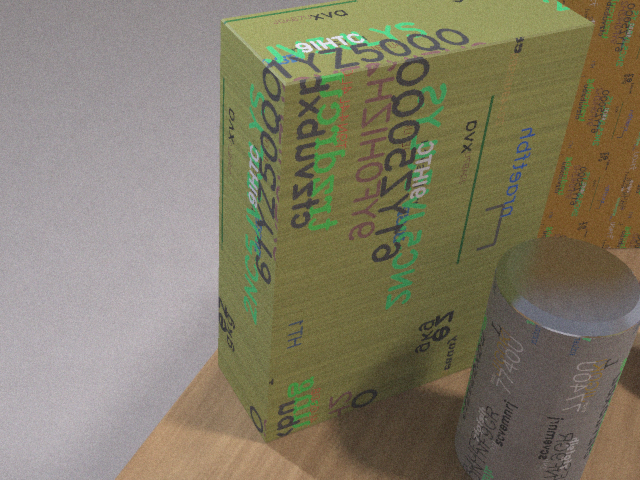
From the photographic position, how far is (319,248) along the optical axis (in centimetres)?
41.3

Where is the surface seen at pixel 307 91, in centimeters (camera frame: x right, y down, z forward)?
(-0.5, -5.7, 35.8)

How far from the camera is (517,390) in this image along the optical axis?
41.6cm

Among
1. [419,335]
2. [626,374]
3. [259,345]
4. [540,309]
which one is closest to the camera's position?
[540,309]

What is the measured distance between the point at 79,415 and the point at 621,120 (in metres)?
1.07

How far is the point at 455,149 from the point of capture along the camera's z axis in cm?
41.9

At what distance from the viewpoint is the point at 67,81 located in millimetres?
2207

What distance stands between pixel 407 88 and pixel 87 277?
1.36m

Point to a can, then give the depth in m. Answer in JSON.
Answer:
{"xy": [546, 360], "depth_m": 0.398}

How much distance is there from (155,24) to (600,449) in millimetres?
2180

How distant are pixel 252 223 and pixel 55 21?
221.1 centimetres

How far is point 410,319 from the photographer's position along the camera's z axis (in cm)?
47.7

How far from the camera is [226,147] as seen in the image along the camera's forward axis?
1.388 feet

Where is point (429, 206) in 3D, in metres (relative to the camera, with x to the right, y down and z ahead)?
(0.051, -0.016, 0.433)

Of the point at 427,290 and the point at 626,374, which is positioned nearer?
the point at 427,290

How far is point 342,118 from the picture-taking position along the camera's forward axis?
37.5 centimetres

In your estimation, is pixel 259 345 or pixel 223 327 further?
pixel 223 327

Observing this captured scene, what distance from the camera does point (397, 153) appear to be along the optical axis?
0.40m
